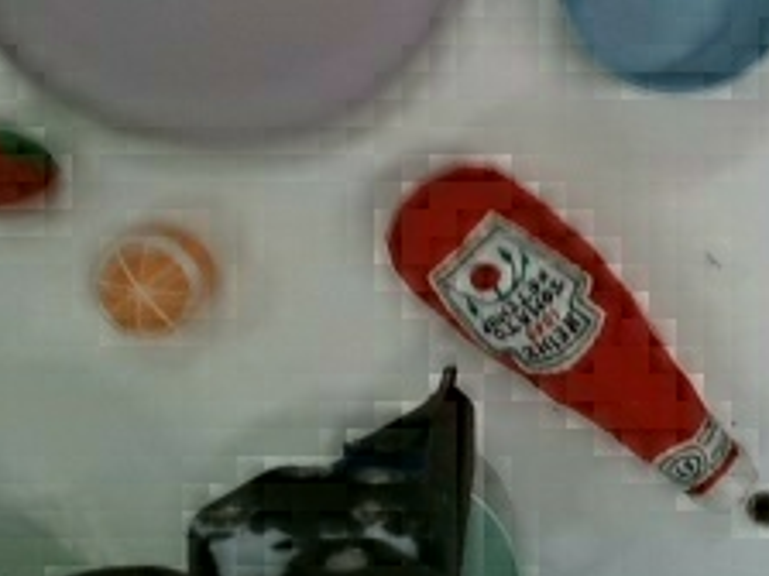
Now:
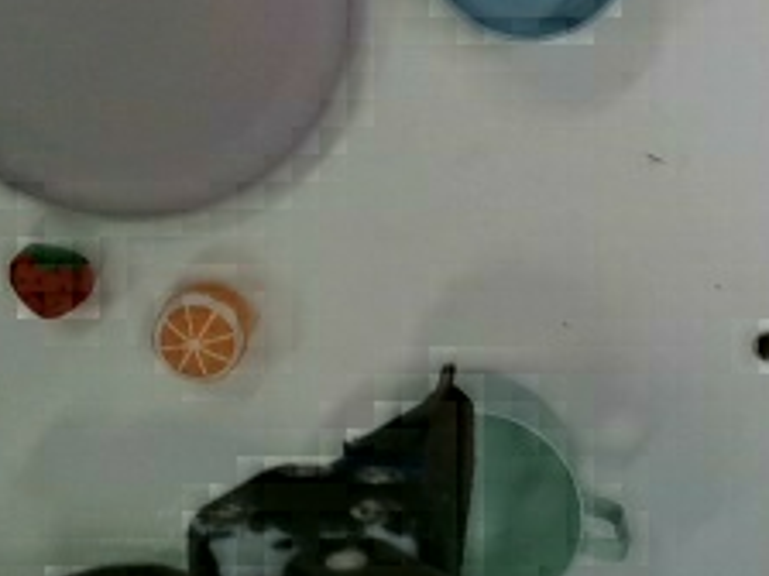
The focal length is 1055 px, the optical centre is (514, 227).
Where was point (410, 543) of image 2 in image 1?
on the gripper
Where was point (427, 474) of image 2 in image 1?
on the gripper
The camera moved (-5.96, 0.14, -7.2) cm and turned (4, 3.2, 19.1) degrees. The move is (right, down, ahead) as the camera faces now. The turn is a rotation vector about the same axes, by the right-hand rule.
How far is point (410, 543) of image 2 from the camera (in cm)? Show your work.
Same point in image 1: it moves with the camera, so can't triangulate
Estimated depth ≈ 11.0 cm
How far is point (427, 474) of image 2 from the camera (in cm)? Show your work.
Same point in image 1: it moves with the camera, so can't triangulate
Estimated depth ≈ 12.3 cm
